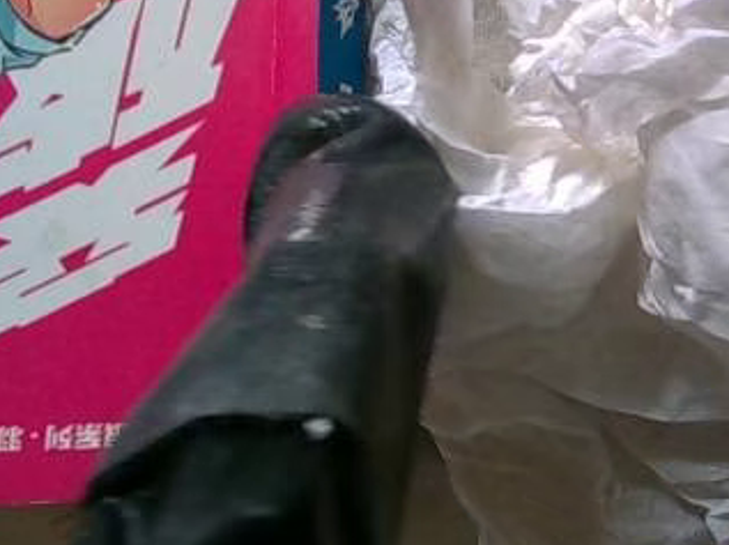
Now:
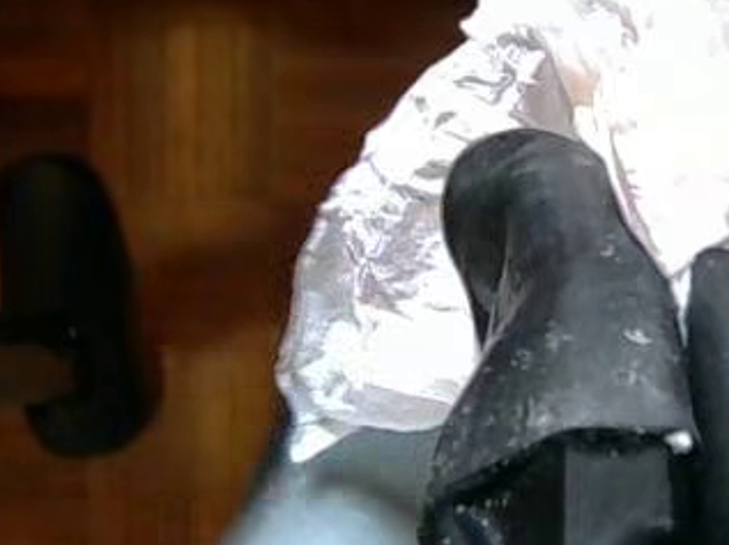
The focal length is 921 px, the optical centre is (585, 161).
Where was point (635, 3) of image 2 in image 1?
moved
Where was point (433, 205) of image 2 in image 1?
moved
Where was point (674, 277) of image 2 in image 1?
moved
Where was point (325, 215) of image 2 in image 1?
moved
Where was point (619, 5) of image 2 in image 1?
moved
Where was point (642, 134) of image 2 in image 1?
moved
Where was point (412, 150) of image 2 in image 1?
moved
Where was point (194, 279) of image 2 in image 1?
out of view
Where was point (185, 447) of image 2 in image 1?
out of view
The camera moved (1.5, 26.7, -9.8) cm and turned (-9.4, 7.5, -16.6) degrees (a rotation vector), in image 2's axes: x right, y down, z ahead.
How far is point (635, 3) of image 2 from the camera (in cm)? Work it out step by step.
Same point in image 1: it moved, so can't triangulate
Estimated depth ≈ 11.5 cm
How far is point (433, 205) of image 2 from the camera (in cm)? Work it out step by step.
Same point in image 1: it moved, so can't triangulate
Estimated depth ≈ 11.4 cm
